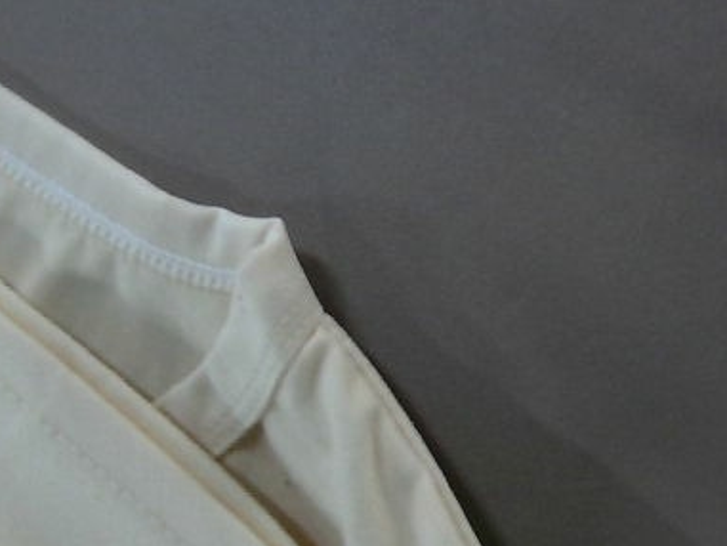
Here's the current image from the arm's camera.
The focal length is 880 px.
### I want to know how far pixel (474,29) is from the camera. I need it in millimeters. A rough figure will do. Leave out the unit.
180

### the depth at pixel (75,231) (millimeters)? A rough figure will do. Leave out the unit.
203

### camera to pixel (619,426) distance pls
I need it in millimeters. A rough figure will do. Leave out the unit.
168

### Give me the range from the camera to pixel (56,466). I need it in millimeters. A rough figure will do. Leave out the unit.
191

### Now find how far pixel (75,231) is from pixel (56,466). I need it in millimeters. A rough figure will do. Leave out the unit.
51

### Tell me the distance from the viewpoint to pixel (510,220). I need it in millimeters. A rough figure will do. Leave out the unit.
176

